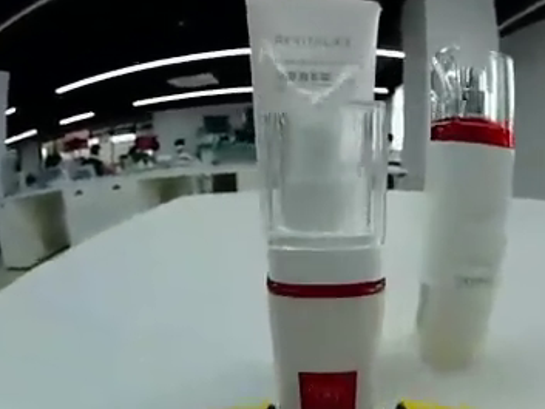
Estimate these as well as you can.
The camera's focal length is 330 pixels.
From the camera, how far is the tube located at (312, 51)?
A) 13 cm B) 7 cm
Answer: A)
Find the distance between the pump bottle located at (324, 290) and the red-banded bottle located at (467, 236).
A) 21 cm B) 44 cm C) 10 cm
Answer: C)
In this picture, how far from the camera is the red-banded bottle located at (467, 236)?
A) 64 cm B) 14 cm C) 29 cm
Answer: B)
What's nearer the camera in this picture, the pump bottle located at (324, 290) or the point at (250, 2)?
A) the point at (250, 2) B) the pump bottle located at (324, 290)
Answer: B)
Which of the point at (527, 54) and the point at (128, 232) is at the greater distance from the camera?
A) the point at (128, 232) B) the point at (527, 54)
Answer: B)
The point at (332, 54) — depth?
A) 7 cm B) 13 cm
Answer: B)
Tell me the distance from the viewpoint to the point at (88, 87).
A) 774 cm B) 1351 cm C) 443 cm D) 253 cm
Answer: C)
